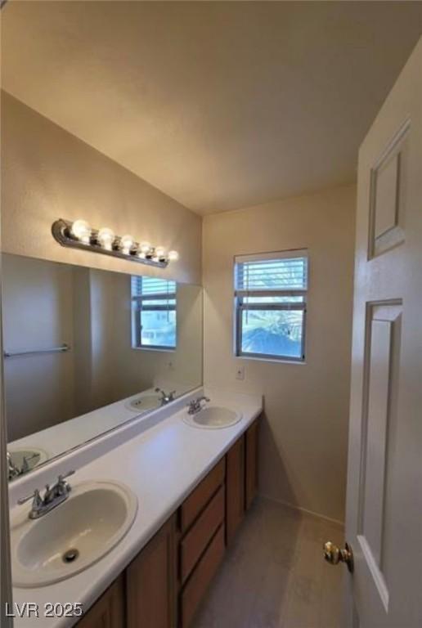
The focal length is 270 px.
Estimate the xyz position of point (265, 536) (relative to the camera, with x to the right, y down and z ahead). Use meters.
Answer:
(0.39, 1.59, 1.92)

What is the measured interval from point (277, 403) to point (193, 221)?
170 cm

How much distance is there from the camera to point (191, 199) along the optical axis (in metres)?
2.08

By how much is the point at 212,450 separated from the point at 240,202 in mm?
1796

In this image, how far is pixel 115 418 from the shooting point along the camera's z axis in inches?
65.4

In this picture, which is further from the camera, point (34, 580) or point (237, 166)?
point (237, 166)

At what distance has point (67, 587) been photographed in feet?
2.53

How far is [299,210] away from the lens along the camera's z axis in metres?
2.04

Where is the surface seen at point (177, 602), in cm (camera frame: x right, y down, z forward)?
(-15, 131, 122)

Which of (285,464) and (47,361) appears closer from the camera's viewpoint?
(47,361)

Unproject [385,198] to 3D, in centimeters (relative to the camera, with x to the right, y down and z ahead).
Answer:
(40, -27, 62)

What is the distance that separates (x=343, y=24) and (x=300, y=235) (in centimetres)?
130

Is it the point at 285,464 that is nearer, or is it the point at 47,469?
the point at 47,469

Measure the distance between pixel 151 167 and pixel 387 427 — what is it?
1719 millimetres

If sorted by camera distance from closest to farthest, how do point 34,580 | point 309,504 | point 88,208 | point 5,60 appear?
point 34,580 < point 5,60 < point 88,208 < point 309,504

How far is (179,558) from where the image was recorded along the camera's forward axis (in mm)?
1219

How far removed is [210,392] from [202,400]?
0.16 metres

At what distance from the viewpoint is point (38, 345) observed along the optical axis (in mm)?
1339

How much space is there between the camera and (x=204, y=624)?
1.38 meters

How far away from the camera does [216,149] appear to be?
56.8 inches

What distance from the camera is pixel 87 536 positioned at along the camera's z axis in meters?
1.11

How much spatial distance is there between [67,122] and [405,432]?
1.66 m

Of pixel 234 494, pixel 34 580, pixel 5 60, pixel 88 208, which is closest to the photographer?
pixel 34 580
